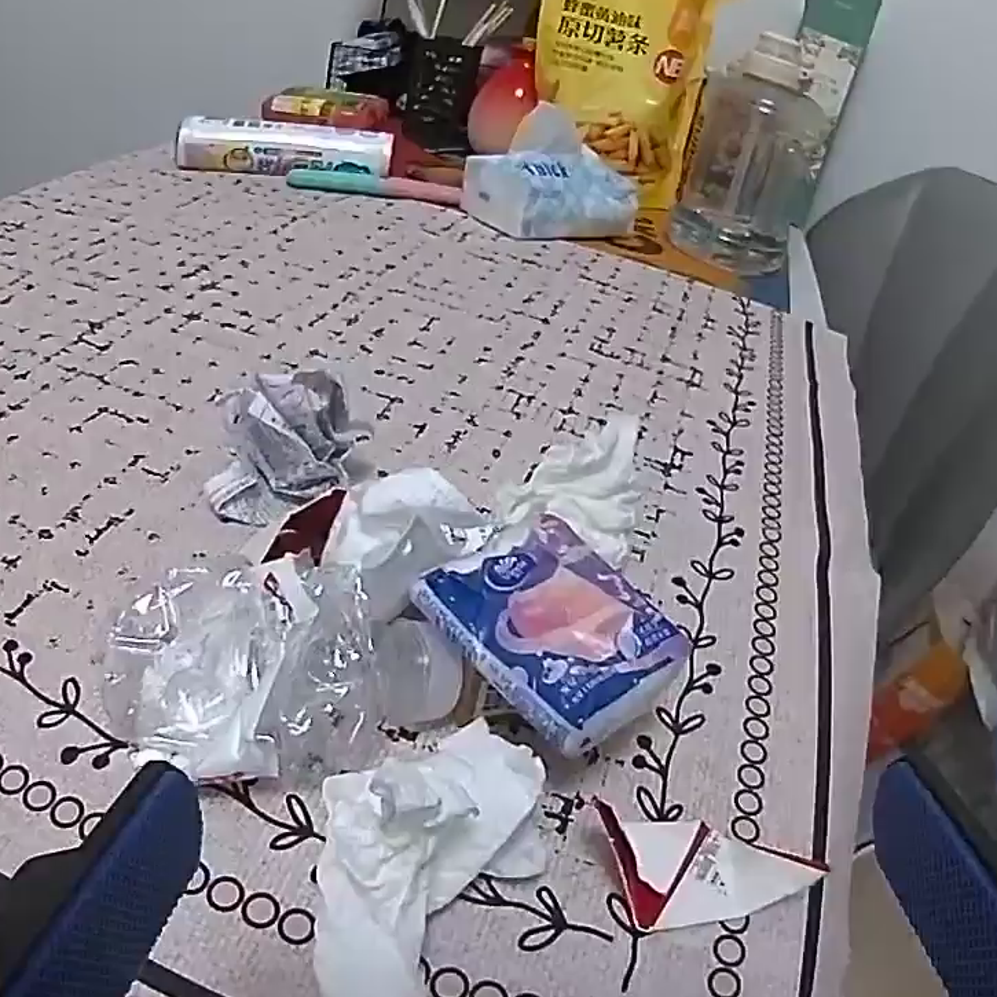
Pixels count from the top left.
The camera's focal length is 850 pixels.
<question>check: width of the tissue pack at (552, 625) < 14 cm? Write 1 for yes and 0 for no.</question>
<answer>1</answer>
